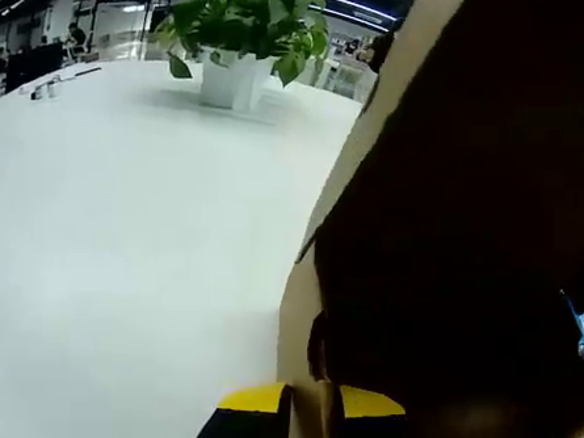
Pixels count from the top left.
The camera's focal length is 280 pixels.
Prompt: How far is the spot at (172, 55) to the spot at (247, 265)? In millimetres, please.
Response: 521 mm.

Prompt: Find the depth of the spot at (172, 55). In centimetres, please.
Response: 48.3 cm.

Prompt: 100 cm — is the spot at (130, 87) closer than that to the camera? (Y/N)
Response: Y.

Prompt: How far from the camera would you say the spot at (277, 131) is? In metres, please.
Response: 0.495 m.

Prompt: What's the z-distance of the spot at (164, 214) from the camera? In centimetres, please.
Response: 25.5 cm.

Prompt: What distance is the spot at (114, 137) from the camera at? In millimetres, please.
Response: 359 mm.

